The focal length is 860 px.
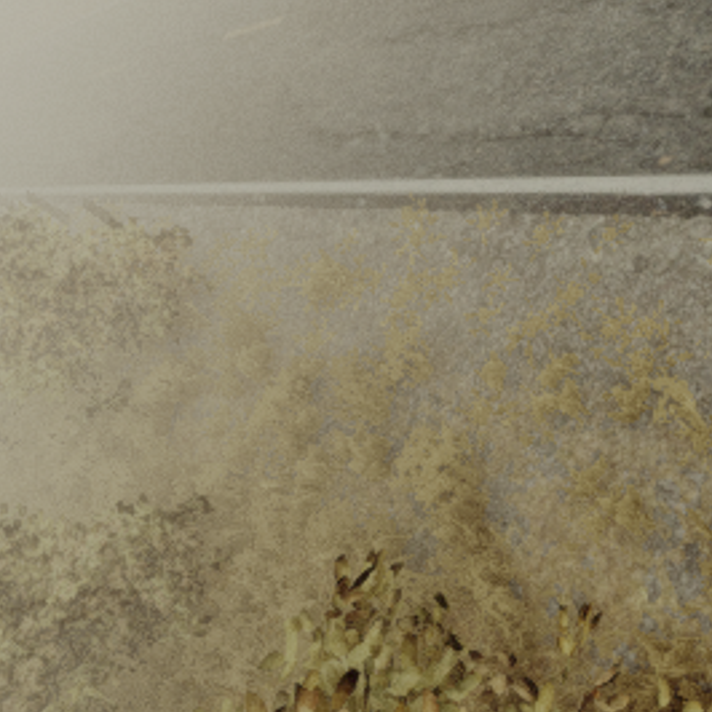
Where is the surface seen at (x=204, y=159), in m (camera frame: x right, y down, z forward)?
(-2.60, -3.43, 14.54)

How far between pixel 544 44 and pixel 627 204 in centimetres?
271

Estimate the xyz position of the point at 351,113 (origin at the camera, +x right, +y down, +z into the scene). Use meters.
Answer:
(-0.06, -3.39, 11.53)

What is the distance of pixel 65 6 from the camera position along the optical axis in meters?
33.2

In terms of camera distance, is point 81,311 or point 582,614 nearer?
point 582,614

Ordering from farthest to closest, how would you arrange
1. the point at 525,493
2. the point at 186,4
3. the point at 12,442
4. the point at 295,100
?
1. the point at 186,4
2. the point at 12,442
3. the point at 295,100
4. the point at 525,493

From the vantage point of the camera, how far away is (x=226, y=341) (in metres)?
11.4

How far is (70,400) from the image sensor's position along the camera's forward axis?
1319 cm

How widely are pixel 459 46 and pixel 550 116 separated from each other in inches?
93.9

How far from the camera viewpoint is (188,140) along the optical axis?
15.4 meters

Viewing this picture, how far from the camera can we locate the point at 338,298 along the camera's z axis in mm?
10047

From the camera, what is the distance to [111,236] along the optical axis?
11.6 meters

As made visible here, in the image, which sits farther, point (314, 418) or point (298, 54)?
point (298, 54)

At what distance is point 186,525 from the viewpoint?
30.7 ft

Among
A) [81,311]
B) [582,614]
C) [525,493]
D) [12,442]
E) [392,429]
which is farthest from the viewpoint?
[12,442]

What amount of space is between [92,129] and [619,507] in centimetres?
1741

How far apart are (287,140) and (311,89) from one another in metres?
0.94

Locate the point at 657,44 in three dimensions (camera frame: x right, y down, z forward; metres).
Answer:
(2.95, -3.03, 7.79)

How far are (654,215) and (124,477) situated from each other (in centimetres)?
712

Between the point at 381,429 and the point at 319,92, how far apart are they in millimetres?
6106

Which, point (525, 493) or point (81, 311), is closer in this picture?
point (525, 493)

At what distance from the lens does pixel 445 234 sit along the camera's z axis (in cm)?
922

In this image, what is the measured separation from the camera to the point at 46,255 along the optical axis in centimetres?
1132
